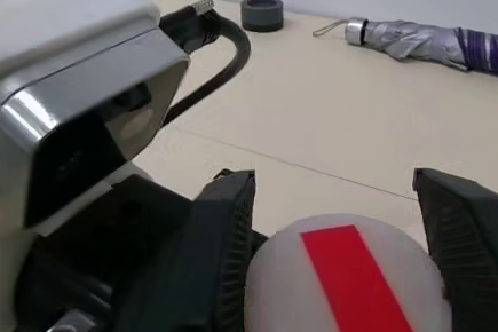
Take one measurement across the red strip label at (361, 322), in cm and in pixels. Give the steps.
Physical size: about 1.2 cm
Edges: (339, 330), (401, 310)
Apparent size = sqrt((401 - 339)^2 + (330 - 310)^2) = 65 px
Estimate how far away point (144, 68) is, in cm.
9.4
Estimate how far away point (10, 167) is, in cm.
8.6
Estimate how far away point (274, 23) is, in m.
0.66
